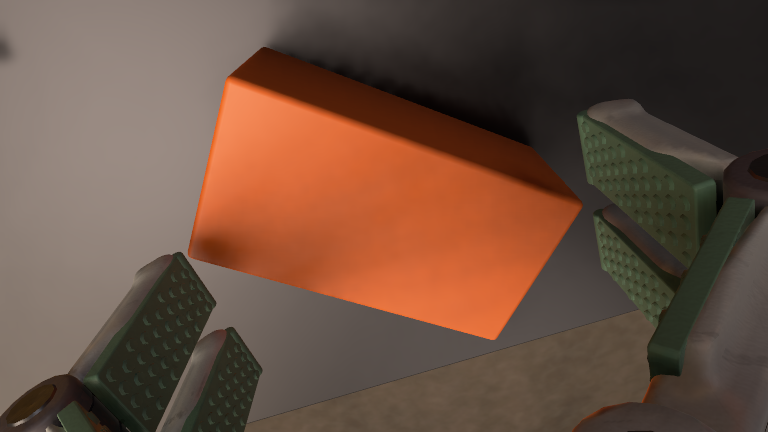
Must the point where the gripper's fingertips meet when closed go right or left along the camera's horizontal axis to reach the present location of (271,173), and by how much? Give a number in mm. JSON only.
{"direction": "left", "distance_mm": 36}

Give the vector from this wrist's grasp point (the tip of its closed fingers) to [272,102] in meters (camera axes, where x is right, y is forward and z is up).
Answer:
(-0.033, -0.013, 0.042)

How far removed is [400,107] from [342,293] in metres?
0.066

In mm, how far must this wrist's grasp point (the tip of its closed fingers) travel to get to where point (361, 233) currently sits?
15

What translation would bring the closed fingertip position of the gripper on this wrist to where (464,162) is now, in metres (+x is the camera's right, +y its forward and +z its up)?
(0.019, -0.002, 0.028)

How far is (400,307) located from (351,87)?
76 millimetres

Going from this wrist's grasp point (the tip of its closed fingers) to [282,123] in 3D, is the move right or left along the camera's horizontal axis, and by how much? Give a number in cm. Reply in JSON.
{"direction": "left", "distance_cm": 3.1}

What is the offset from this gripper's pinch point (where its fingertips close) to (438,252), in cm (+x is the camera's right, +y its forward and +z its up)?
(1.3, 1.2, 0.1)

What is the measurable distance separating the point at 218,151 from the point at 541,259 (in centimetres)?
10.4

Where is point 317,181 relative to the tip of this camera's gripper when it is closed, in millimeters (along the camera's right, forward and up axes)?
(-23, -2, 22)

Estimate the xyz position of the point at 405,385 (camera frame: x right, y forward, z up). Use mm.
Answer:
(65, 1393, -510)

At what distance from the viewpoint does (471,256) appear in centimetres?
14.8

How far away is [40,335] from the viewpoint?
220 mm

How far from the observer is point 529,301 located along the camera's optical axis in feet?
0.732

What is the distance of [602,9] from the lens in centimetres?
16.1

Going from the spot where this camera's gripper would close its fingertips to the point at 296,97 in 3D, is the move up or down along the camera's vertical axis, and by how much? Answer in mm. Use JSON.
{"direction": "up", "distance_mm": 44}

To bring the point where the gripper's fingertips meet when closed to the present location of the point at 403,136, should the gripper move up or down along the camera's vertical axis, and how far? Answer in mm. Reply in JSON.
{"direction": "up", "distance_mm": 35}

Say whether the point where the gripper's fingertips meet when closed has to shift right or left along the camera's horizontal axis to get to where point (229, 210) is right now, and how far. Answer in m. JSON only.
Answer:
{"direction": "left", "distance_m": 0.050}

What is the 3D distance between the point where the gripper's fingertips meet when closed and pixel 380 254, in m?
0.012

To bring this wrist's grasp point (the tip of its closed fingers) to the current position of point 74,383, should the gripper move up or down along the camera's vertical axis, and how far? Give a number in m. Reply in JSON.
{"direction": "down", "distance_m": 0.021}
